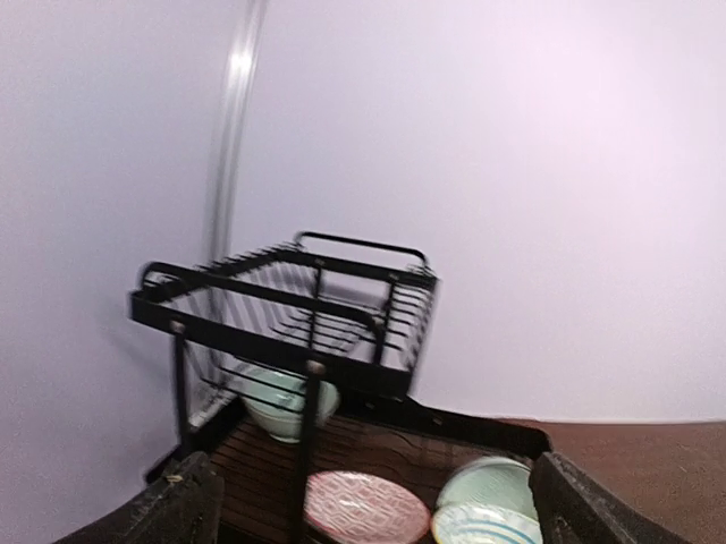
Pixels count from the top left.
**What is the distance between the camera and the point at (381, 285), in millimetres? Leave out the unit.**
572

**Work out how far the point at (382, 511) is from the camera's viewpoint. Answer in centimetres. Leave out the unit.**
30.3

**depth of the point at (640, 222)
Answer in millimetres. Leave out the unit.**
540

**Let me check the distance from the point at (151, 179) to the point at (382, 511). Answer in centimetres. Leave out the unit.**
40.7

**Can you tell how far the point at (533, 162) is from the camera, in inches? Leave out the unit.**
20.8

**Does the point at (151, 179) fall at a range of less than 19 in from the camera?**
yep

